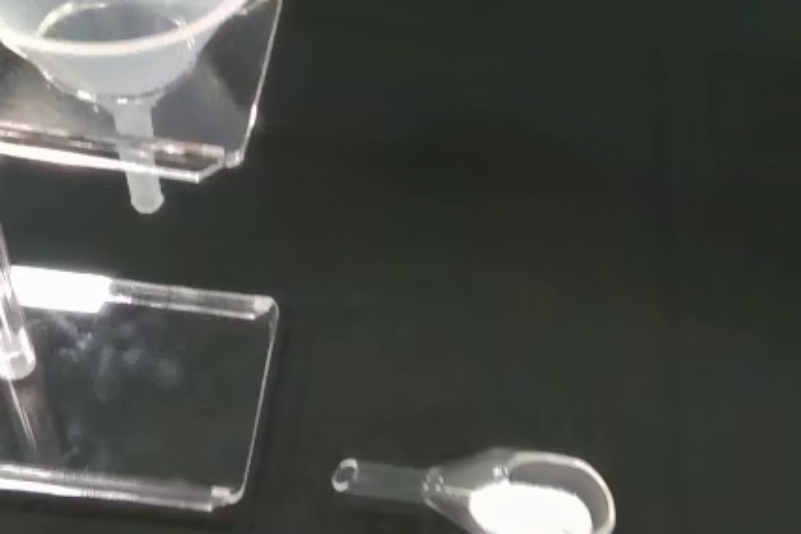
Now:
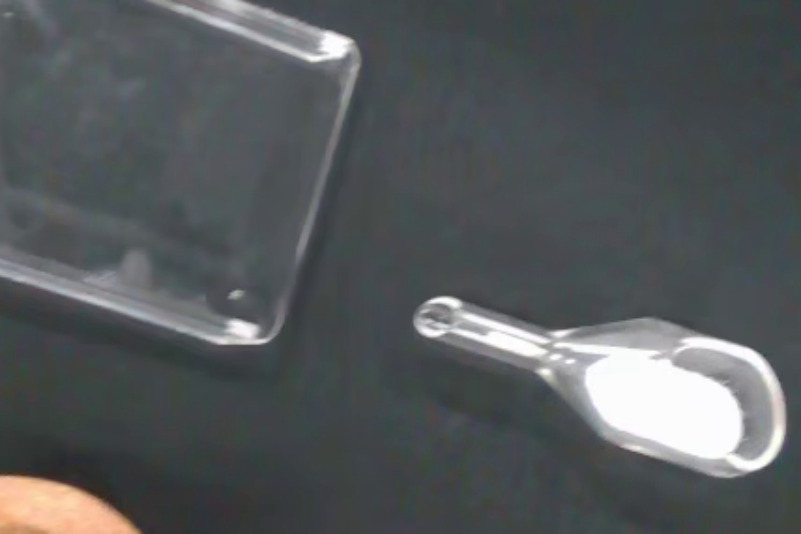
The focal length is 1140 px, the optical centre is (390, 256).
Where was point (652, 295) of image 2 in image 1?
[516, 438]
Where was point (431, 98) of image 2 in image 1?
[338, 331]
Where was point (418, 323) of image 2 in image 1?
[334, 482]
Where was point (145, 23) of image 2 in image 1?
[136, 317]
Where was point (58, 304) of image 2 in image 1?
[90, 505]
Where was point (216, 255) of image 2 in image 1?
[194, 457]
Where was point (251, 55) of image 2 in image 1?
[210, 324]
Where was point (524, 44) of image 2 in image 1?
[402, 285]
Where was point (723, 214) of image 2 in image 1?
[564, 375]
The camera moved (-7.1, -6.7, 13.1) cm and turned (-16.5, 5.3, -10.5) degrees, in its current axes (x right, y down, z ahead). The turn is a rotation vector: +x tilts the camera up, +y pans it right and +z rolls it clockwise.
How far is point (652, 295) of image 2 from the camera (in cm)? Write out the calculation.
Same point in image 1: (516, 438)
Lens distortion: small
With the camera's turn undone = (516, 438) rotated by (16.5, -5.3, 10.5) degrees = (405, 119)
Shift in x = 405 − 652 = -247 px
Pixels from centre = 405 − 390 = 15 px
Depth = (focal length × move right − pixels from centre × move ahead) / shift = (1140 × (-7.1) − 15 × 13.1) / (-247) = (-8094 − 196.5) / (-247) = -8290.5 / (-247) = 33.6 cm
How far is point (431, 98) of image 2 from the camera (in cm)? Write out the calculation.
Same point in image 1: (338, 331)
Lens distortion: small
With the camera's turn undone = (338, 331) rotated by (16.5, -5.3, 10.5) degrees = (246, -22)
Shift in x = 246 − 431 = -185 px
Pixels from centre = 246 − 390 = -144 px
Depth = (focal length × move right − pixels from centre × move ahead) / shift = (1140 × (-7.1) − (-144) × 13.1) / (-185) = (-8094 − (-1886.4)) / (-185) = -6207.6 / (-185) = 33.6 cm
